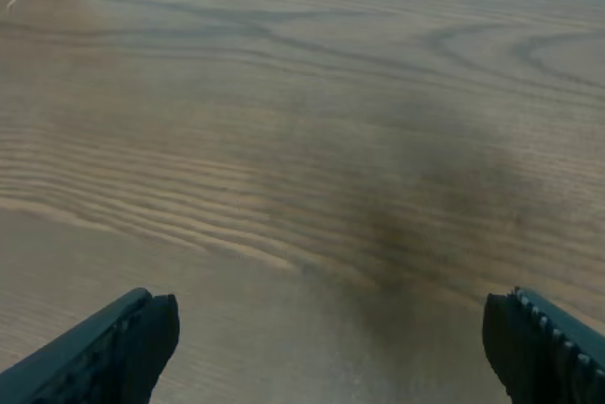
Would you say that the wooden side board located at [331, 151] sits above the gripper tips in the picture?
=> yes
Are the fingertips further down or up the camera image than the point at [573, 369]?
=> up
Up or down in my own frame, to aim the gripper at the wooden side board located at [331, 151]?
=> down
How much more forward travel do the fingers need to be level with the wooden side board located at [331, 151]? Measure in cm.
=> 30.1
